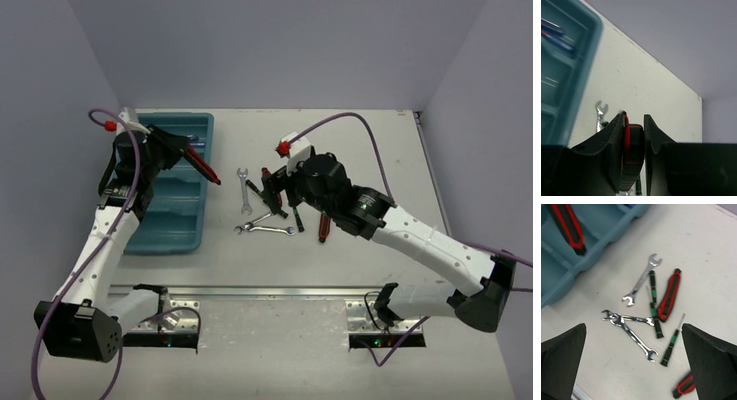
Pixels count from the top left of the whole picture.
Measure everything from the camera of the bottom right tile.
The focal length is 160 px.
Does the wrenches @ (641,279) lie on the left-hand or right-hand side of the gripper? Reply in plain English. Aligning the TCP with the wrenches @ (641,279) requires a shift to the right.
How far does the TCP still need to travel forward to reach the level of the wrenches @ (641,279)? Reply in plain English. Projected onto the approach axis, the distance from the fingertips to the wrenches @ (641,279) comes to 10.9 in.
